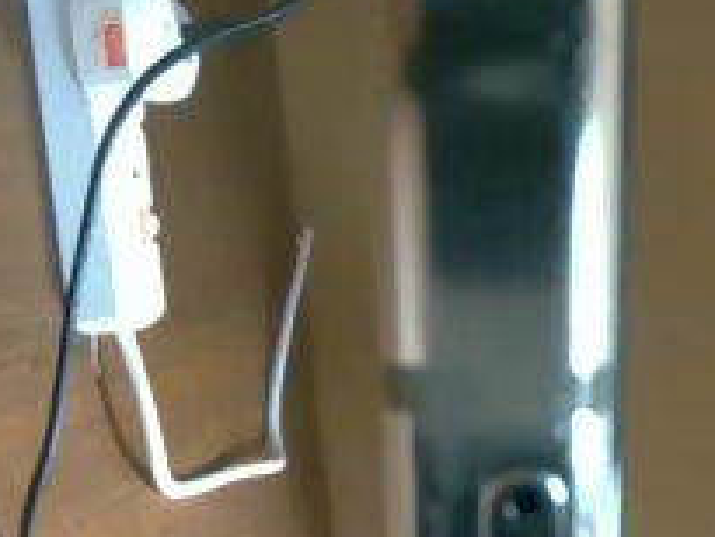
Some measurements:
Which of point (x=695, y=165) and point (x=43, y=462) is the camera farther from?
point (x=695, y=165)
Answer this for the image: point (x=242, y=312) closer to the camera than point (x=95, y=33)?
no
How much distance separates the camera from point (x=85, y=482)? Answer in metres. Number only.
0.524
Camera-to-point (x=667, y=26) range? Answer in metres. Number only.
0.845
